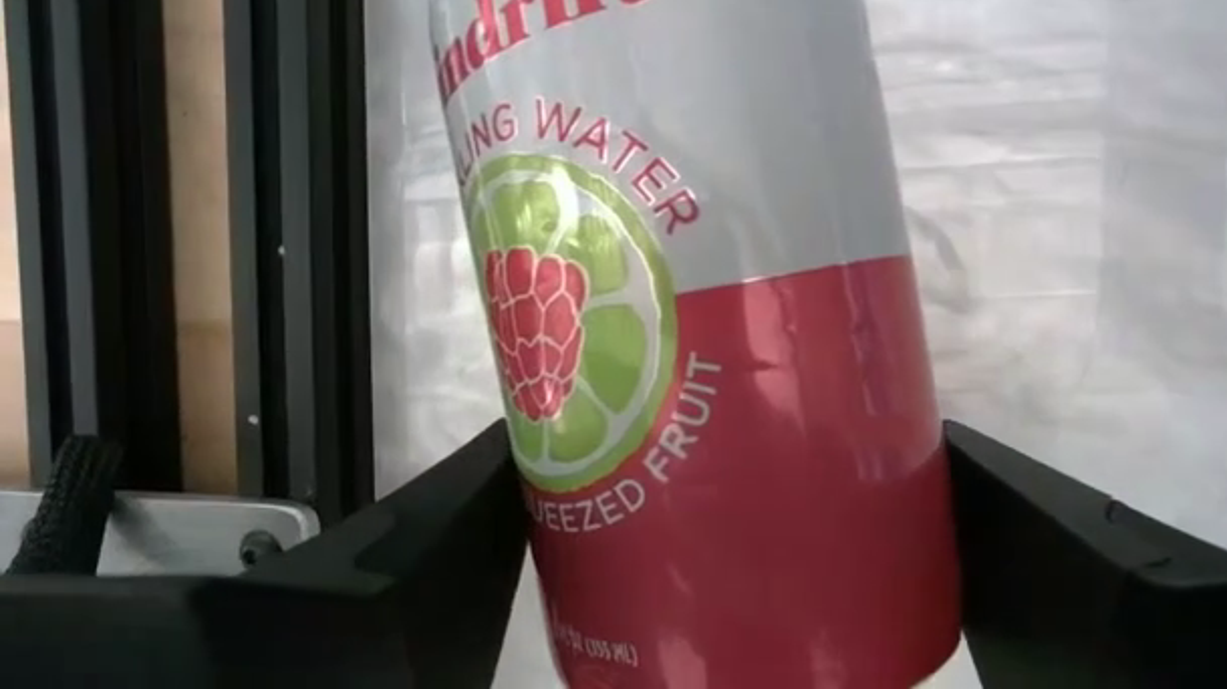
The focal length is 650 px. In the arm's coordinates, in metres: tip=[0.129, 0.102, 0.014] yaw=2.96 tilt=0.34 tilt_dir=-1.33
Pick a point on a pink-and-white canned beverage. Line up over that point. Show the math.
Pink-and-white canned beverage: at (659, 91)
Going straight down, the gripper lands at: (710, 446)
Error right in the picture ≈ -0.004 m
Error up in the picture ≈ 0.047 m
Picture right, in the arm's axes = (cos(yaw), sin(yaw)) = (cos(2.96), sin(2.96)) = (-0.984, 0.181)
Picture up, in the arm's axes = (-sin(yaw), cos(yaw)) = (-0.181, -0.984)
Move = error right × picture right + error up × picture up = -0.004 × (-0.984, 0.181) + 0.047 × (-0.181, -0.984) = (-0.005, -0.047) m
Target = tip + move = (0.129, 0.102) + (-0.005, -0.047) = (0.124, 0.055) m
Length of the move = √((-0.005)² + (-0.047)²) = 0.047 m
Lined up to begin with (within 0.02 m)? 0.047 ≥ 0.02, so no
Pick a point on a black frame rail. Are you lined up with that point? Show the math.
Black frame rail: at (83, 7)
Going straight down, the gripper lands at: (710, 446)
Error right in the picture ≈ -0.136 m
Error up in the picture ≈ 0.089 m
Picture right, in the arm's axes = (cos(yaw), sin(yaw)) = (cos(2.96), sin(2.96)) = (-0.984, 0.181)
Picture up, in the arm's axes = (-sin(yaw), cos(yaw)) = (-0.181, -0.984)
Move = error right × picture right + error up × picture up = -0.136 × (-0.984, 0.181) + 0.089 × (-0.181, -0.984) = (0.118, -0.112) m
Target = tip + move = (0.129, 0.102) + (0.118, -0.112) = (0.247, -0.010) m
Length of the move = √(0.118² + (-0.112)²) = 0.163 m
Lined up (within 0.02 m)? 0.163 ≥ 0.02, so no
